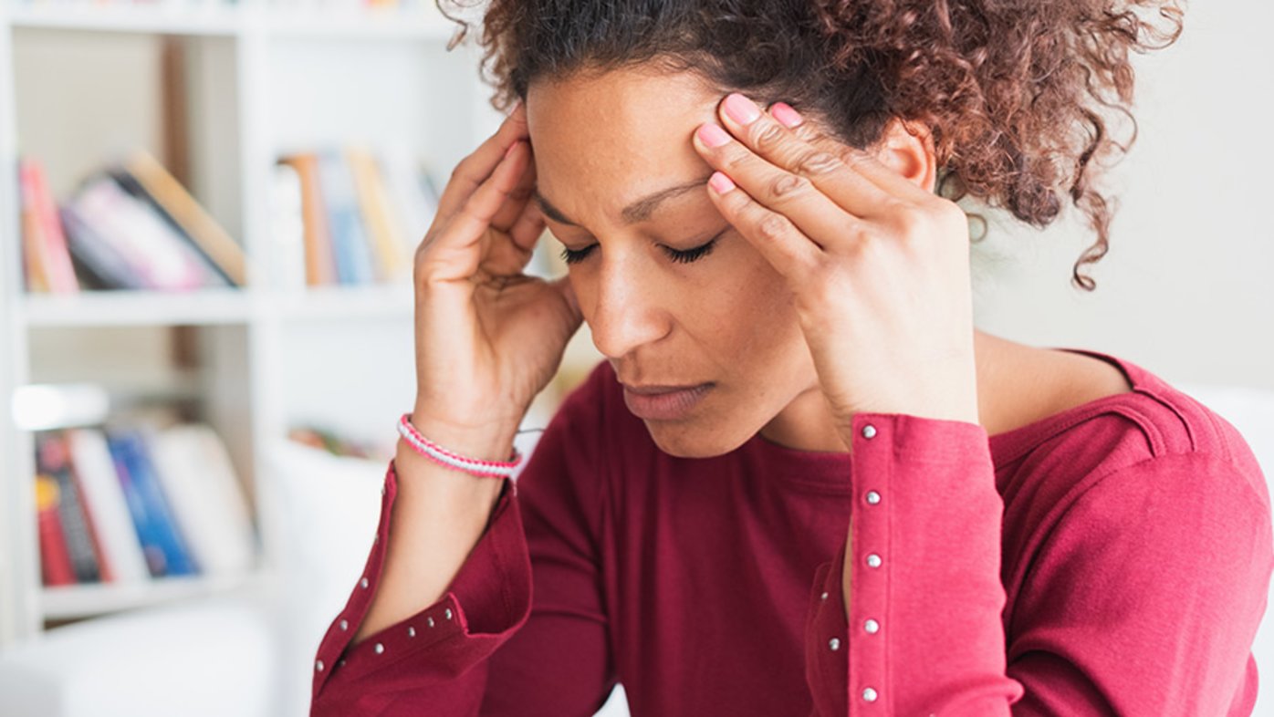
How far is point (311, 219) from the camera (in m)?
2.504
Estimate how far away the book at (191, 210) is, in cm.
240.6
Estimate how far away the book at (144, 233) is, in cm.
236.3
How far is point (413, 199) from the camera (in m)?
2.555
